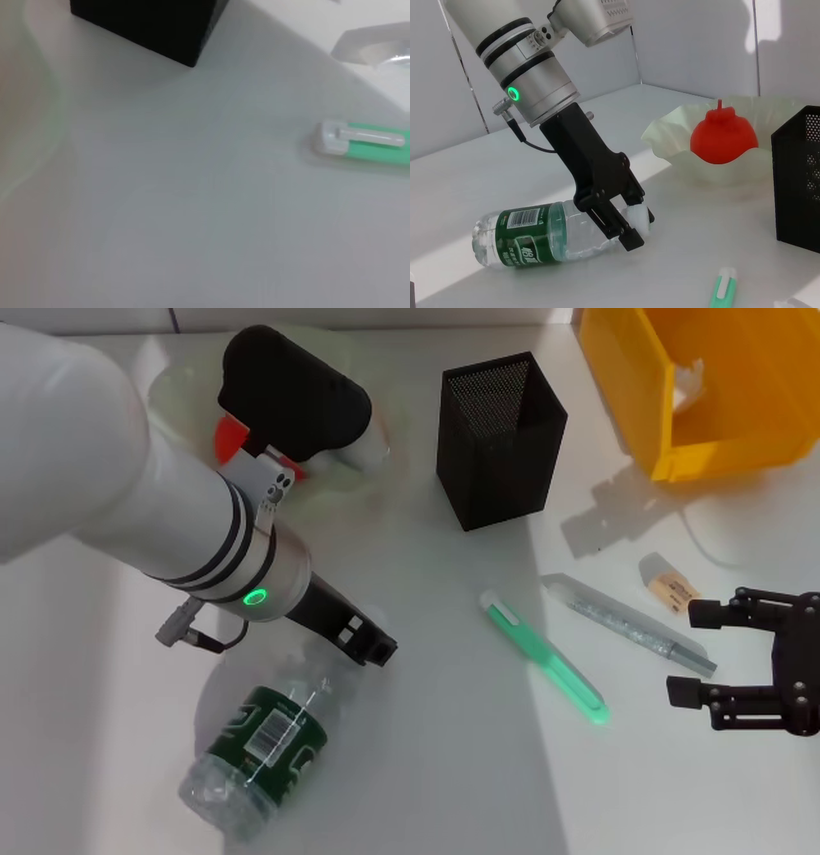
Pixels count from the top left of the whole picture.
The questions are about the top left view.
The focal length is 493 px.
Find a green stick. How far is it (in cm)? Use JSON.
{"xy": [369, 145], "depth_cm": 22.9}
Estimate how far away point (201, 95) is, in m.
0.243
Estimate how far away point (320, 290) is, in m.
0.207
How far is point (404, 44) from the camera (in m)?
0.257
